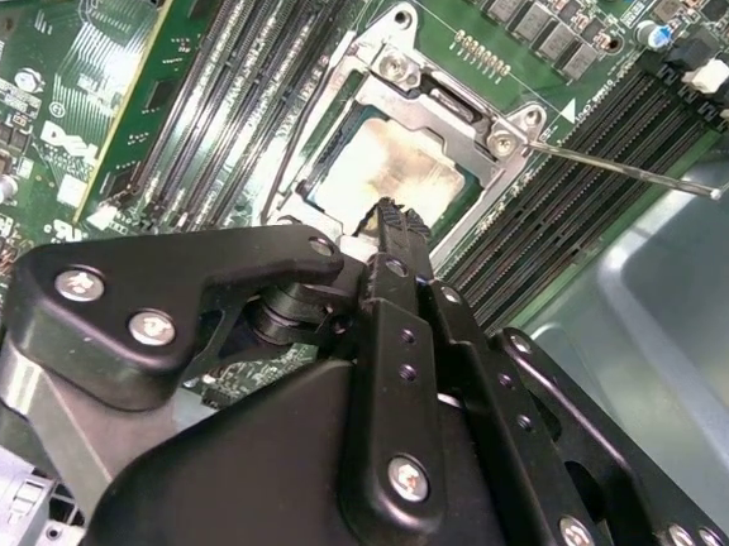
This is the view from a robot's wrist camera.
Query: Guess how far pixel 77,142 is from the lens. Measure in cm. Return JSON.
Result: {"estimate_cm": 17.4}
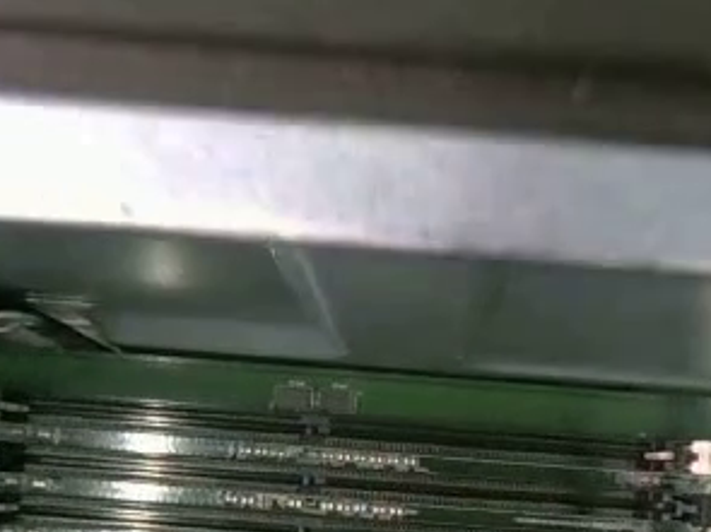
Query: Guess how far pixel 112,328 is from the lens. Measure in cm. Return JSON.
Result: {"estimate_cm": 18.4}
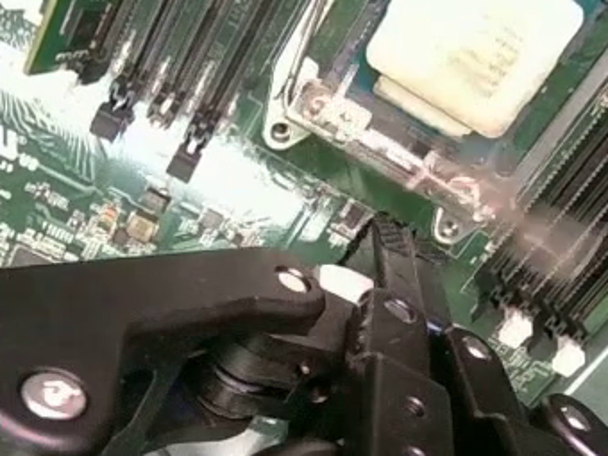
Query: Guess how far pixel 72,287 is from the lens. Measure in cm. Return JSON.
Result: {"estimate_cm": 8.6}
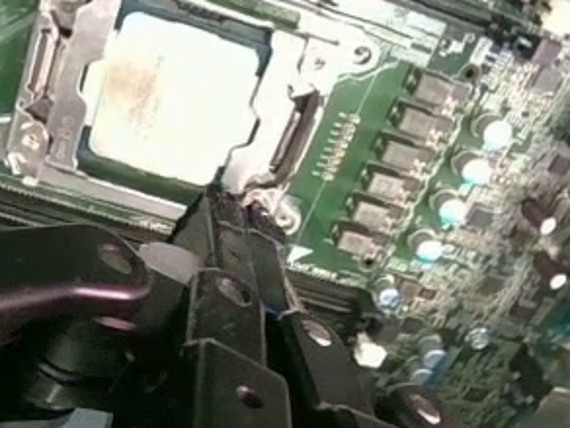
Query: Guess how far pixel 455,374 is from the lens. Measure in cm. Return JSON.
Result: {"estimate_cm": 28.7}
